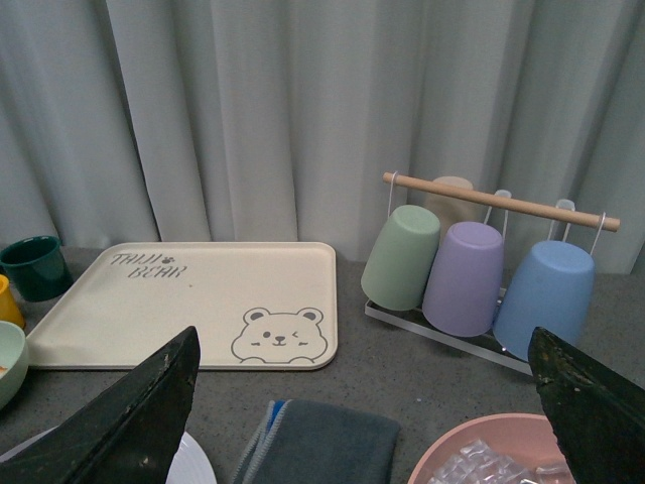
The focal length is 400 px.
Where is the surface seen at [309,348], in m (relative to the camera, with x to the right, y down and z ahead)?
(-0.016, 0.122, 0.485)

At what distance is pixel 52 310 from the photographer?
53.6 cm

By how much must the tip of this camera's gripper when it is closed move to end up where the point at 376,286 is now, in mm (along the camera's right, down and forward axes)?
(54, 24, 368)

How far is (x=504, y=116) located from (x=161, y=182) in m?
0.51

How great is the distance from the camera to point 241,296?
57.0cm

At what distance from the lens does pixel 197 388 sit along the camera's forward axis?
1.435ft

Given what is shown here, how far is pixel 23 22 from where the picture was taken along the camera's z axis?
19.63 inches

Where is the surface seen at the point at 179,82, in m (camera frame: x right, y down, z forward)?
(-0.193, -0.223, 0.539)

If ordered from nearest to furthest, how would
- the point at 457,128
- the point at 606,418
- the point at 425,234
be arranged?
the point at 606,418 < the point at 425,234 < the point at 457,128

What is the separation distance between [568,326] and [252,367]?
0.33m

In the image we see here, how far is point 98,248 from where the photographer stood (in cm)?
69.9

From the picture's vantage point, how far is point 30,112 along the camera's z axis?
0.58 meters

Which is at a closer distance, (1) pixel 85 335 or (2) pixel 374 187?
(1) pixel 85 335

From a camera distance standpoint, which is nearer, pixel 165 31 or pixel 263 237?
pixel 165 31

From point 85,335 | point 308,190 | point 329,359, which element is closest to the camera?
point 329,359

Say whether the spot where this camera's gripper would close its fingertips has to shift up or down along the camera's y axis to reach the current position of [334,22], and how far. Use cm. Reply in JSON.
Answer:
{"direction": "up", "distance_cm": 29.9}

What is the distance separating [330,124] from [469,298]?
0.996 ft

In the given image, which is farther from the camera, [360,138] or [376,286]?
[360,138]

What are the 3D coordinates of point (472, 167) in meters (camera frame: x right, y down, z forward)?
(0.213, -0.113, 0.571)

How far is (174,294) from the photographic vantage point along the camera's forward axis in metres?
0.57

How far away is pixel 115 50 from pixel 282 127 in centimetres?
24.0

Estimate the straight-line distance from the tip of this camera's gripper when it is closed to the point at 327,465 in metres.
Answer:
0.29

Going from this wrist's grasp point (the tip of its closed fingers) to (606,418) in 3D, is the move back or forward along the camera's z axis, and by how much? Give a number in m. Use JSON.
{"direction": "back", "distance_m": 0.025}

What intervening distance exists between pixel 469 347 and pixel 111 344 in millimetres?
436

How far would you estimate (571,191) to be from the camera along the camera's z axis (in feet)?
1.92

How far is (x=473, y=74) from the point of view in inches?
20.19

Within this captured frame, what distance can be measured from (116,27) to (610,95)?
0.64 m
